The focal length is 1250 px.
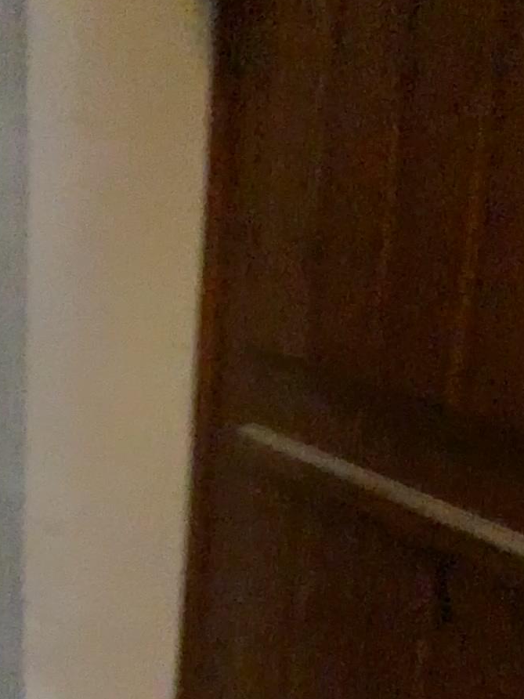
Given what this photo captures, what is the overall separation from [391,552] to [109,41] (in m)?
0.80

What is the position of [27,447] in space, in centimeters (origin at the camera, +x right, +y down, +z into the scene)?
(-34, 14, 179)

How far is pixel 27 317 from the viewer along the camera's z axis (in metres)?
1.76

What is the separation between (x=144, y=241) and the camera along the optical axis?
180 centimetres

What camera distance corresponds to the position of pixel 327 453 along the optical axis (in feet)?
5.12

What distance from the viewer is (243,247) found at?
174 cm

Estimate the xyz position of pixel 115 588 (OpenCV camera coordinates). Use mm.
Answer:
(-222, 361, 1868)

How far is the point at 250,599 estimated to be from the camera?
1.71 m

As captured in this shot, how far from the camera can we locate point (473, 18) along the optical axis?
1310mm

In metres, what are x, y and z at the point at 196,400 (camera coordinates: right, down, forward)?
(-0.10, 0.08, 1.85)

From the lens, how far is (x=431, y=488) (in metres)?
1.39

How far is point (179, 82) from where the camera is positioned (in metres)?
1.80

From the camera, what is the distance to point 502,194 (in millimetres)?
1274
